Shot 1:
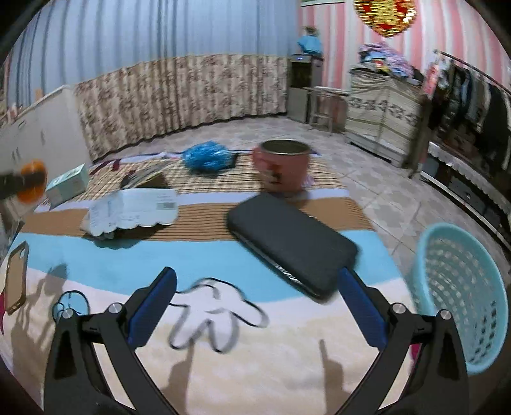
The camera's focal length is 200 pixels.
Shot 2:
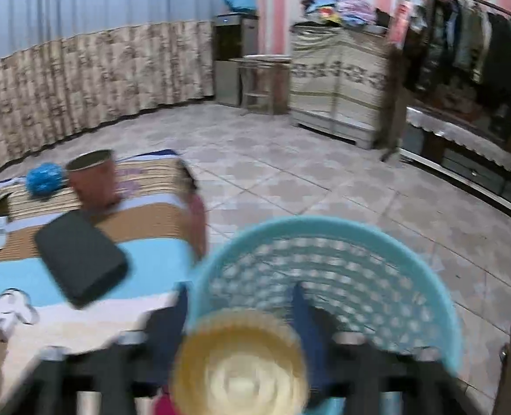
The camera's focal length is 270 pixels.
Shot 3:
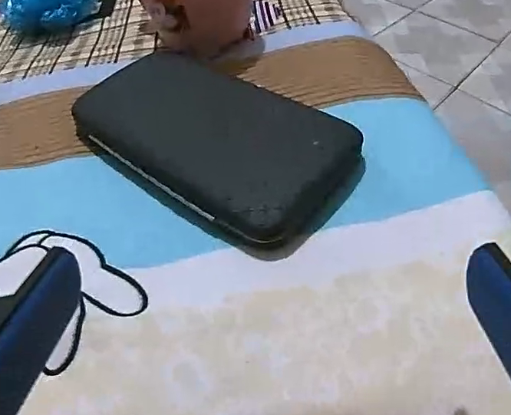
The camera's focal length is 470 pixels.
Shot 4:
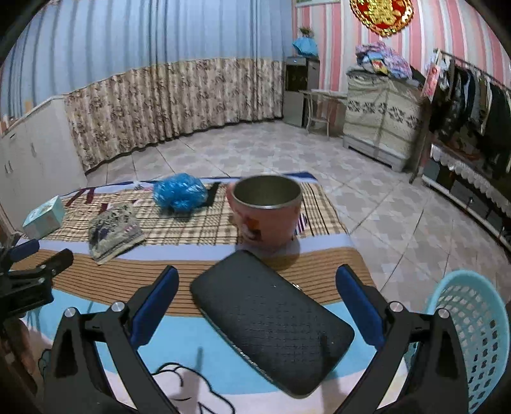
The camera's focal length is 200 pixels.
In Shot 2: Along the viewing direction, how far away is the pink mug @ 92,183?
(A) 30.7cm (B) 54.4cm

A

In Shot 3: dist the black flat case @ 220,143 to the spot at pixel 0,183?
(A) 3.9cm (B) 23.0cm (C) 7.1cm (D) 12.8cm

D

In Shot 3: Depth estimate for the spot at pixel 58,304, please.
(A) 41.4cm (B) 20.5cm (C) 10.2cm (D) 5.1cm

C

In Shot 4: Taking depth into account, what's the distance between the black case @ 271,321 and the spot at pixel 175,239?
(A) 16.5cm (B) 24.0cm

A

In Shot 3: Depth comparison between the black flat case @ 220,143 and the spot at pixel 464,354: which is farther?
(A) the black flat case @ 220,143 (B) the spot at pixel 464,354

A

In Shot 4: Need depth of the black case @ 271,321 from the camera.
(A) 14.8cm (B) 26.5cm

A

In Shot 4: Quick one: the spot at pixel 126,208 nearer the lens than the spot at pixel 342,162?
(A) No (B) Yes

B

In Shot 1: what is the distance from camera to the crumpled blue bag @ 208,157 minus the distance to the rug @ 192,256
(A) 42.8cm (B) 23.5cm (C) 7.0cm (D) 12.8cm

D

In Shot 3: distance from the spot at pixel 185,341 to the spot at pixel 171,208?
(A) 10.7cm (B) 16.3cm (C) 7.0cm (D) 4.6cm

C

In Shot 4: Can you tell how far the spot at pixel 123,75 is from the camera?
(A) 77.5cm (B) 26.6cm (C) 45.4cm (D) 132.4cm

D

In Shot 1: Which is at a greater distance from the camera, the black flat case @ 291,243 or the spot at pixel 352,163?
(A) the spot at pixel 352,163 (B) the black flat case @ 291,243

A

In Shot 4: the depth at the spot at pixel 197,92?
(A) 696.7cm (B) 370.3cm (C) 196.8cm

C

